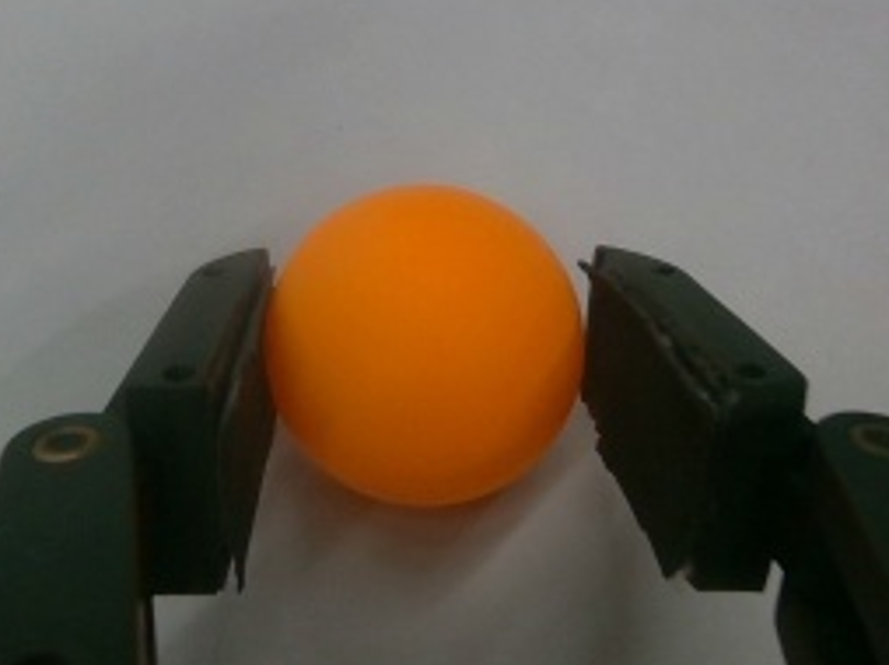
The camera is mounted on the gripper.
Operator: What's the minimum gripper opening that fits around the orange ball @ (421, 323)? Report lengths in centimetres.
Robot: 3.5 centimetres
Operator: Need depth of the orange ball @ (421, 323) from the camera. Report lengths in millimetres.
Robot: 79 millimetres
